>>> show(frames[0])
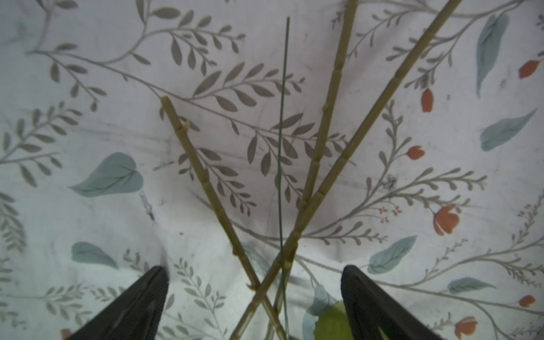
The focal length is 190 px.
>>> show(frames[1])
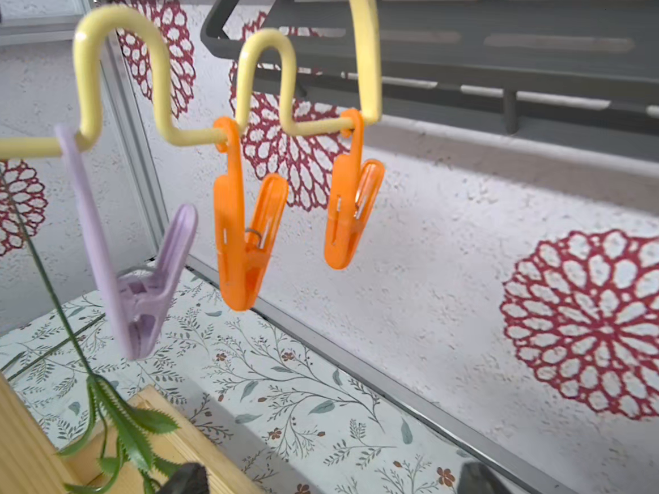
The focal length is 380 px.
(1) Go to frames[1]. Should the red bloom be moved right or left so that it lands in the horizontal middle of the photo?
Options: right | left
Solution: left
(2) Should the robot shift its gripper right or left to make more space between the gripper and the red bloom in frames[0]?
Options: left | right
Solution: left
